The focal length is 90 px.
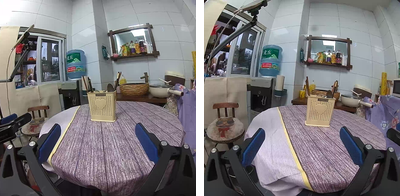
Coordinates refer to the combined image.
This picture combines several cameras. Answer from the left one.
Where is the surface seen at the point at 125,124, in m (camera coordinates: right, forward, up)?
(0.132, 0.413, -0.125)

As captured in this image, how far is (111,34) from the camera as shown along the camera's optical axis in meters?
1.296

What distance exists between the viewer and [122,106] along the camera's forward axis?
708 millimetres

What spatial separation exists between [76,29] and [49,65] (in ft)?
2.557

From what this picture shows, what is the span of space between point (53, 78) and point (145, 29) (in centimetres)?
158.6

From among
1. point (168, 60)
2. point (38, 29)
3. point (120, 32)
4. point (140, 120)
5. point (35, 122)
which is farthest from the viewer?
point (120, 32)

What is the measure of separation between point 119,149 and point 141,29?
1.581m

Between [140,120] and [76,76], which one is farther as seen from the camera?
[76,76]

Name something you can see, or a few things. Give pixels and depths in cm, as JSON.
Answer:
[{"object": "table", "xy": [112, 150], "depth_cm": 25.0}, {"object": "spoon", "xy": [109, 87], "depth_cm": 46.1}]

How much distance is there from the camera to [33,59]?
98.8 centimetres

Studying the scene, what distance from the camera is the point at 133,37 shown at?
114.6 centimetres

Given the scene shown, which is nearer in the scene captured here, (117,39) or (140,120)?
(140,120)

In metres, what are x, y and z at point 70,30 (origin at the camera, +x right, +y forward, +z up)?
(-0.481, 1.265, 1.191)

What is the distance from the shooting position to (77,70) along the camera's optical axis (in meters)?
1.110

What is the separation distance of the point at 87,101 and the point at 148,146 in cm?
113.4

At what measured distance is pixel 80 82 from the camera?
1.076m

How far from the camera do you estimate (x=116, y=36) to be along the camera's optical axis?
1293 millimetres

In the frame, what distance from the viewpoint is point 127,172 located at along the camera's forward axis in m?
0.159
